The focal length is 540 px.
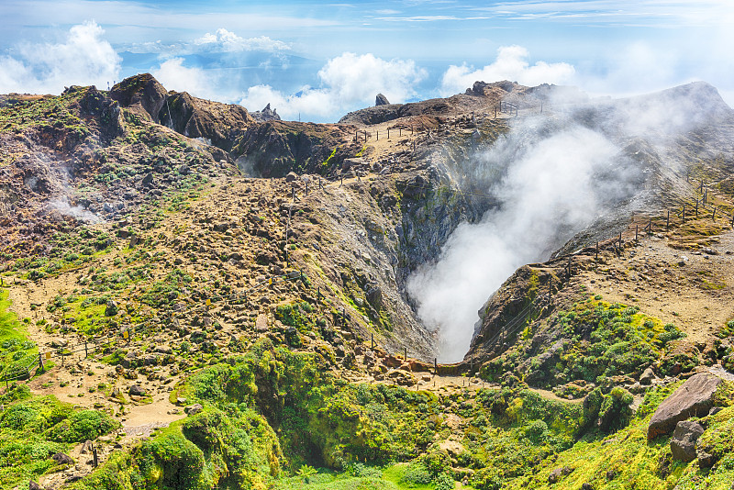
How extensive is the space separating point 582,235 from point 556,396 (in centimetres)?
3637

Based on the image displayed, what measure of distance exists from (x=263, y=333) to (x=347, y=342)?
404 inches

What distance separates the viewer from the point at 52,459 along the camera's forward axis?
93.7ft

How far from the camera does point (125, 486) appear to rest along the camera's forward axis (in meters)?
28.0

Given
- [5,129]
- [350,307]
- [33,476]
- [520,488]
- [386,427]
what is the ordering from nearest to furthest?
[33,476] < [520,488] < [386,427] < [350,307] < [5,129]

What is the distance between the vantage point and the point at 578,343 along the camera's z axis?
51.1m

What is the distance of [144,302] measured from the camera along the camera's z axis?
48500 millimetres

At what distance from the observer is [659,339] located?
46656mm

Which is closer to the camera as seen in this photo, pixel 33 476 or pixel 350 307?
pixel 33 476

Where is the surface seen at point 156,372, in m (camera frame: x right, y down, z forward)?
(-15.63, 9.43, 40.34)

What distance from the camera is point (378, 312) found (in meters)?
66.2

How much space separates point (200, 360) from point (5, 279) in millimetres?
27299

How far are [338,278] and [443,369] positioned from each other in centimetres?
1588

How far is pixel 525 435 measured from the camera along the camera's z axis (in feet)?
148

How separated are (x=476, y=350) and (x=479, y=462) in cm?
1857

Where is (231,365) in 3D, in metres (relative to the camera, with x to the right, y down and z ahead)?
(-10.41, 9.28, 41.81)

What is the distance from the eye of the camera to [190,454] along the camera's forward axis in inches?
1212

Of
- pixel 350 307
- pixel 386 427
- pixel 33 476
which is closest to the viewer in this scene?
pixel 33 476

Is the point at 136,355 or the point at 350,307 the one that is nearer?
the point at 136,355

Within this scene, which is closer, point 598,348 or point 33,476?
point 33,476

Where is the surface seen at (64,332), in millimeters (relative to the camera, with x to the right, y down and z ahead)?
(-24567, 7120, 44156)

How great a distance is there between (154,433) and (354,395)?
19089 mm

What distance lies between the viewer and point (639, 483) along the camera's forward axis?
1138 inches
